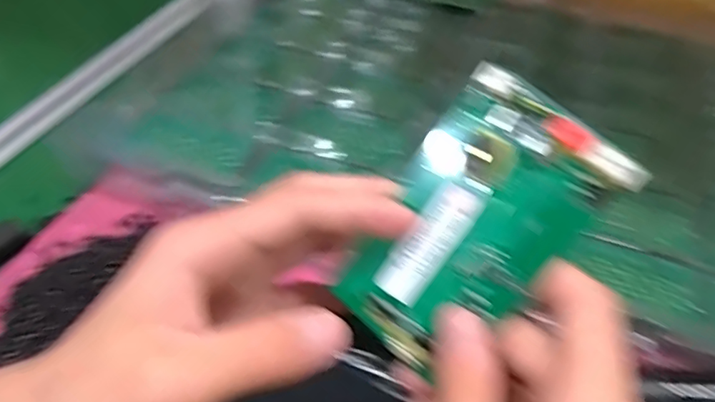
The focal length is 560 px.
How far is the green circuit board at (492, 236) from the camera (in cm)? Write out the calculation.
Edge pixels: (571, 113), (393, 354)
Physical span ~ 10.8 cm
Span in the image = sqrt((571 - 393)**2 + (354 - 113)**2) = 300 px
Distance from the camera = focal length * physical span / span in the image = 560 * 10.8 / 300 = 20.2 cm
